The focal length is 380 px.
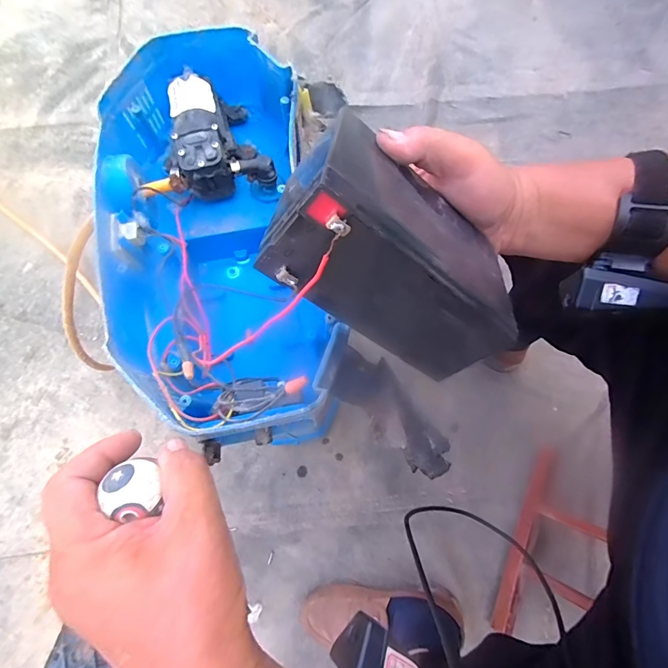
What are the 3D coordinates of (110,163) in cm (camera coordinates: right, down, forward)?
(-19.7, -15.1, 33.4)

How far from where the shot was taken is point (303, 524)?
666mm

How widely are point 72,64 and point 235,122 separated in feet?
2.756

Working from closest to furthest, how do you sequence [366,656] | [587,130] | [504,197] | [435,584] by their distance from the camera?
1. [366,656]
2. [504,197]
3. [435,584]
4. [587,130]

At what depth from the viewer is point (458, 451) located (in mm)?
708

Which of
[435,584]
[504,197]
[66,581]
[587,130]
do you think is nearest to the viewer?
[66,581]

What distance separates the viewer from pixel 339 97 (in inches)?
14.90

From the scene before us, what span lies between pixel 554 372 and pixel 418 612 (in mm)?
490

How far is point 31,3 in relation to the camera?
0.953 metres

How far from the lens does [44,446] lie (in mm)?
685

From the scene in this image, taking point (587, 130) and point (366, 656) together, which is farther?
point (587, 130)

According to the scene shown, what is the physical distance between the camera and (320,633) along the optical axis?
59.0 cm

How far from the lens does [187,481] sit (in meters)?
0.198

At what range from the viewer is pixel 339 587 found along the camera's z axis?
2.004 ft

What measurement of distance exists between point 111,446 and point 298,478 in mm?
517

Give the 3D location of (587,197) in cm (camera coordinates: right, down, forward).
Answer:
(17.7, -9.5, 26.4)

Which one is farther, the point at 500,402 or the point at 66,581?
the point at 500,402

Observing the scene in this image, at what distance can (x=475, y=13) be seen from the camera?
961mm

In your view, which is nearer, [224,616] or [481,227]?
[224,616]

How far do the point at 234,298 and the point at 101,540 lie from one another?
27.8 centimetres

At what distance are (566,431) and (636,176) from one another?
0.590 m

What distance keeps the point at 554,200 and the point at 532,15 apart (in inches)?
42.07

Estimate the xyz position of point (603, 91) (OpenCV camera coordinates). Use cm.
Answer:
(65.4, -59.0, 92.0)
